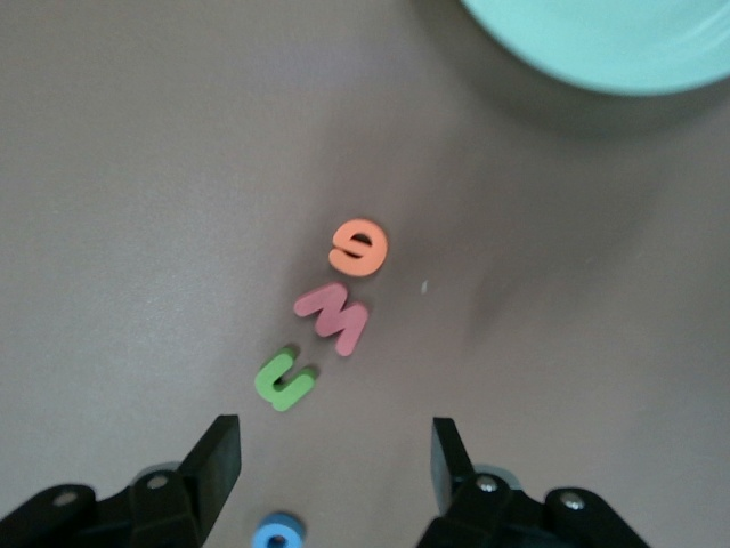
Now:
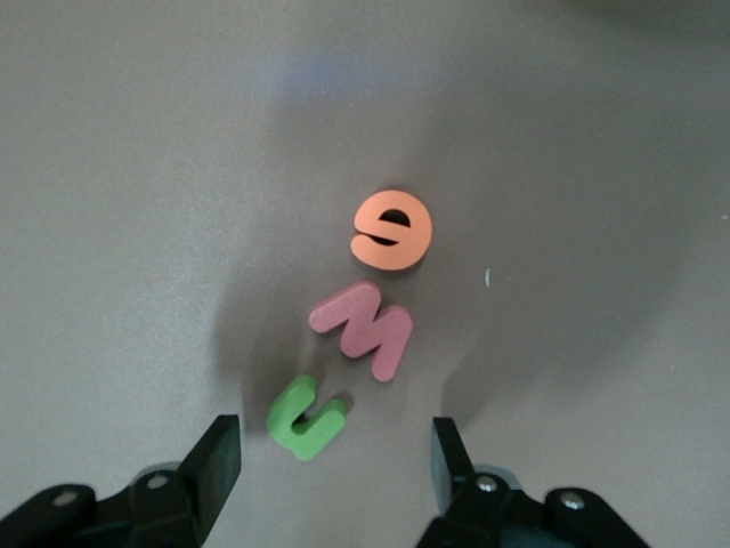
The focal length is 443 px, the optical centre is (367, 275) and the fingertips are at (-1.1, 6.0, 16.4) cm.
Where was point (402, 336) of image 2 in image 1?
[359, 323]
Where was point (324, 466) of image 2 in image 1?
[294, 417]
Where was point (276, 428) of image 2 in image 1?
[261, 385]
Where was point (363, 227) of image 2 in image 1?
[338, 244]
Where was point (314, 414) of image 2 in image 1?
[290, 377]
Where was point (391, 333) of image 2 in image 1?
[352, 321]
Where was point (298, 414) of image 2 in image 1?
[278, 376]
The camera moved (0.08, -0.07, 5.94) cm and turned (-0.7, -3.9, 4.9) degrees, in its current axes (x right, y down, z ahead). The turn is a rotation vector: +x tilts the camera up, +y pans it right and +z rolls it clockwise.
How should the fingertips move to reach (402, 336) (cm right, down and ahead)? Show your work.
Match in image 1: (359, 323)
Lens distortion: small
With the camera's turn undone = (359, 323) rotated by (0.7, 3.9, -4.9) degrees = (393, 317)
Disparity in y = 317 − 336 = -19 px
Pixels from centre = 317 − 275 = 42 px
Depth = (focal length × move down − pixels from centre × move ahead) / disparity = (443 × (-0.07) − 42 × 5.94) / (-19) = (-31.01 − 249.48) / (-19) = -280.49 / (-19) = 14.8 cm
Right of the camera = (x − centre x) × depth / focal length = (402 − 367) × 14.8 / 443 = 1.2 cm
Down from the camera = (y − centre y) × depth / focal length = (336 − 275) × 14.8 / 443 = 2.0 cm
From the fingertips = (right, down, depth) − fingertips = (1.2, 2.0, 14.8) − (-1.1, 6.0, 16.4) = (2.3, -4.0, -1.6) cm
Between the fingers? no
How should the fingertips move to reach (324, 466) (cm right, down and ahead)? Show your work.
Match in image 1: (294, 417)
Lens distortion: small
With the camera's turn undone = (294, 417) rotated by (0.7, 3.9, -4.9) degrees = (337, 414)
Disparity in y = 414 − 466 = -52 px
Pixels from centre = 414 − 275 = 139 px
Depth = (focal length × move down − pixels from centre × move ahead) / disparity = (443 × (-0.07) − 139 × 5.94) / (-52) = (-31.01 − 825.66) / (-52) = -856.67 / (-52) = 16.5 cm
Right of the camera = (x − centre x) × depth / focal length = (324 − 367) × 16.5 / 443 = -1.6 cm
Down from the camera = (y − centre y) × depth / focal length = (466 − 275) × 16.5 / 443 = 7.1 cm
From the fingertips = (right, down, depth) − fingertips = (-1.6, 7.1, 16.5) − (-1.1, 6.0, 16.4) = (-0.5, 1.1, 0.1) cm
Between the fingers? maybe
